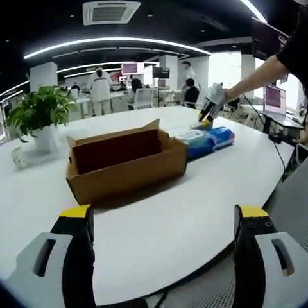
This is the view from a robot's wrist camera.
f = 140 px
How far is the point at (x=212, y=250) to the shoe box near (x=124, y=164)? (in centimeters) about 23.6 cm
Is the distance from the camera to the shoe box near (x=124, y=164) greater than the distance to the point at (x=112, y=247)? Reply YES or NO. YES
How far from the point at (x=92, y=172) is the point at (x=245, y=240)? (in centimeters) about 25.7 cm
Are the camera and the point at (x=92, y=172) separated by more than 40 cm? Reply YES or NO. NO
